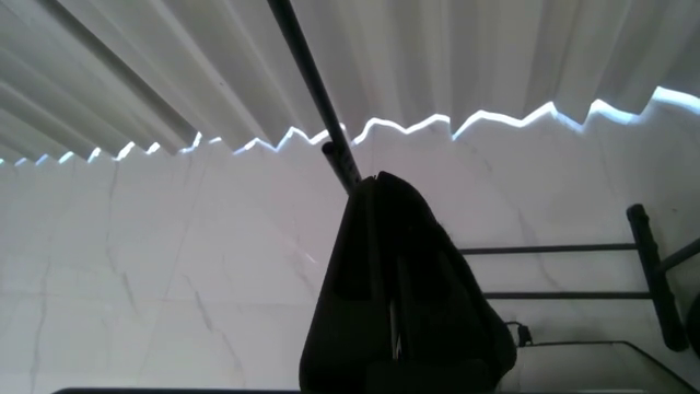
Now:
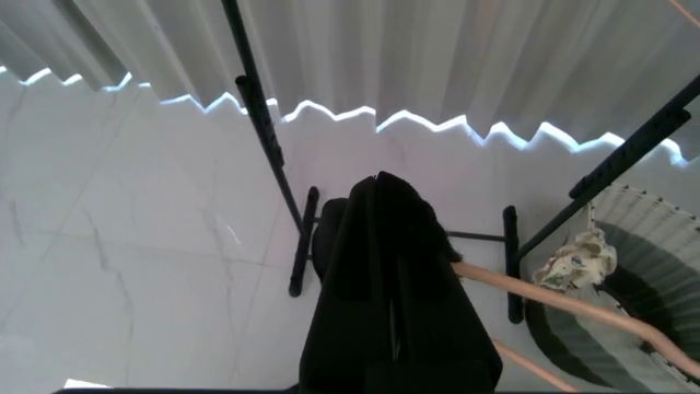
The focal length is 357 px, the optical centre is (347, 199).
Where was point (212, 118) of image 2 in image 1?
[283, 156]
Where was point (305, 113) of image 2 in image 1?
[373, 131]
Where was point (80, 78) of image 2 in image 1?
[159, 146]
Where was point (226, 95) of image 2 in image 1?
[293, 130]
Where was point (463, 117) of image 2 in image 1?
[550, 104]
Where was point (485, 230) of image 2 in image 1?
[607, 238]
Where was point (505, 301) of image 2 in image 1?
[656, 324]
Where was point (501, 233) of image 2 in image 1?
[630, 240]
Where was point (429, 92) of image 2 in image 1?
[507, 87]
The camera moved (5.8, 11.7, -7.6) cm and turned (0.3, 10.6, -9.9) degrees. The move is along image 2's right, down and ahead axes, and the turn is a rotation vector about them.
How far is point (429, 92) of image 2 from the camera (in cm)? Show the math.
Same point in image 1: (507, 87)
Lens distortion: small
Without the rotation = (507, 87) rotated by (-0.3, -10.6, 9.9) degrees = (448, 118)
Shift in y = 118 - 92 = 26 px
Pixels from centre = 118 - 199 = -81 px
Depth = (focal length * move down - pixels from centre * move ahead) / shift = (357 * 11.7 - (-81) * (-7.6)) / 26 = (4176.9 - 615.6) / 26 = 3561.3 / 26 = 137.0 cm
